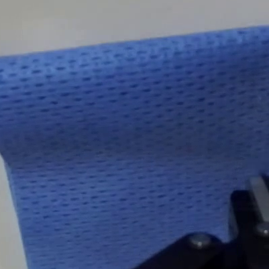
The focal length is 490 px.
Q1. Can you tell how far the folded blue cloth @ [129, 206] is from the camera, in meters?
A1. 0.174 meters.

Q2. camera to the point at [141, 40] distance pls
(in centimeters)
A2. 15.3 centimeters.

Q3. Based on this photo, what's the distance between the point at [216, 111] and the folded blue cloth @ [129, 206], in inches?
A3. 1.8 inches.

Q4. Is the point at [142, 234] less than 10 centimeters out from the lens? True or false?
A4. False.

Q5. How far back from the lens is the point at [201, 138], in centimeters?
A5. 16.1 centimeters.

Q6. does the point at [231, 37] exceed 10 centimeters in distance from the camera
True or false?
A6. True.

